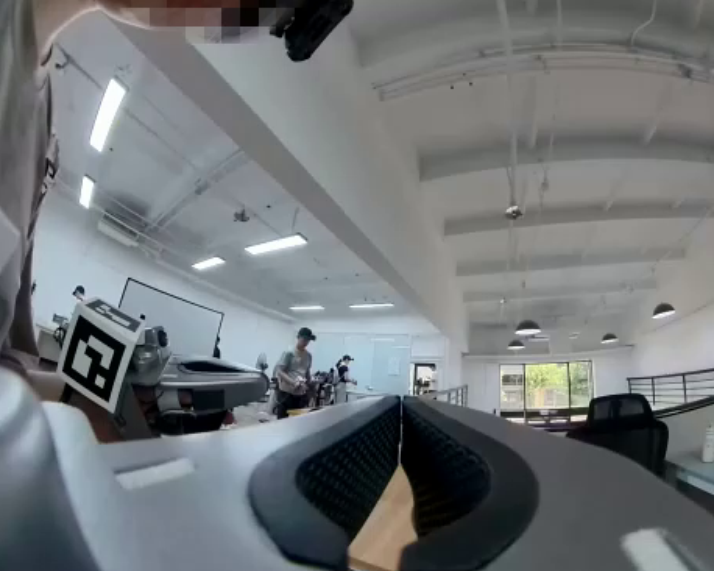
Operator: The point at [228, 99] and the point at [250, 359]: which one is nearer to the camera?
Robot: The point at [228, 99].
Operator: What depth would a depth sensor at the camera report for the point at [298, 189] in feet?
Robot: About 4 ft.
Operator: How far does the point at [398, 489] lie from the point of view of this shot in feet?
Robot: About 3 ft.
Operator: Say how far the point at [250, 359] is from the point at [398, 489]. Measure in feet.
Robot: About 19 ft.
Operator: Depth to the point at [420, 326], please. Measure in feet.
Robot: About 19 ft.
Operator: Not the pixel distance, the real one: how far is the point at [332, 306] from the point at [228, 99] in feet?
Robot: About 19 ft.
Operator: Is the point at [332, 306] further back in the scene than the point at [477, 381]? True or false?
Robot: True.
Operator: Say how far the point at [420, 326] is from the point at [477, 381]. Measure in feet.
Robot: About 7 ft.
